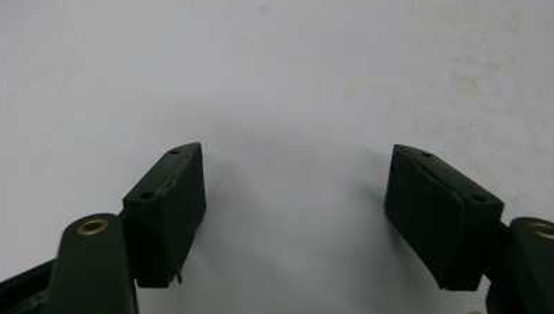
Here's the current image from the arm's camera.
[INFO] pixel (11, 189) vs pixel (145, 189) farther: Pixel (11, 189).
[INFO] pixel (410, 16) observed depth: 15.7 cm.
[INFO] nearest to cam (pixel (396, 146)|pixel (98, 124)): Pixel (396, 146).
